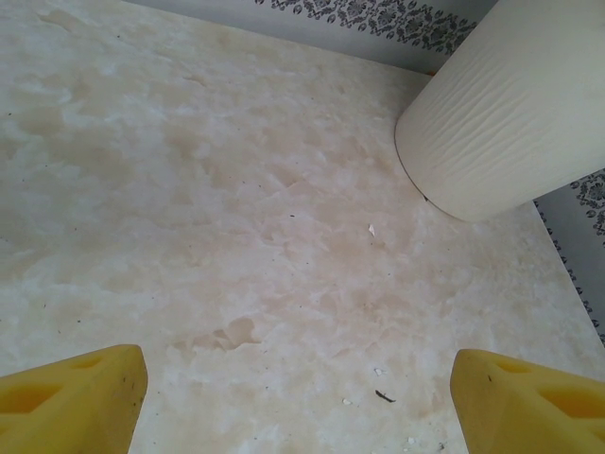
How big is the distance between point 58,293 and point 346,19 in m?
0.543

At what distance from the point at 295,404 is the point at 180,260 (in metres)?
0.173

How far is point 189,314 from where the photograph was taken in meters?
0.338

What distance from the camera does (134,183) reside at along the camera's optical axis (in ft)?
1.210

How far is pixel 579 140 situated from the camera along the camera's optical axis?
38.0cm

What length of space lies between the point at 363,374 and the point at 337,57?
48.3 cm

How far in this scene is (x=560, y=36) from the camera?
34.0cm

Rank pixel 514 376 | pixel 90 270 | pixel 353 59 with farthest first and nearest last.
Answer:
pixel 353 59 > pixel 90 270 > pixel 514 376

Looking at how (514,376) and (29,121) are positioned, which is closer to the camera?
(514,376)

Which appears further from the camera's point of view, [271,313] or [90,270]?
[271,313]

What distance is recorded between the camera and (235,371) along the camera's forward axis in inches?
13.15

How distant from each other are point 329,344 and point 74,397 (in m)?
0.337

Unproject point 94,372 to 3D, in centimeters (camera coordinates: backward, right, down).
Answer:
(-7.5, -4.1, 2.9)

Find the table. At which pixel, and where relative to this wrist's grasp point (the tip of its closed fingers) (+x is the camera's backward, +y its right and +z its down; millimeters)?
[237, 189], offset (-323, -66, -79)

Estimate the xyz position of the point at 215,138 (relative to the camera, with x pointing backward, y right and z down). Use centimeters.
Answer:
(-43.3, -9.5, -10.7)

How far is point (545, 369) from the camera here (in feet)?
0.257

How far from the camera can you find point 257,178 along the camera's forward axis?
1.426ft

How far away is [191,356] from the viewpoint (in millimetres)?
324
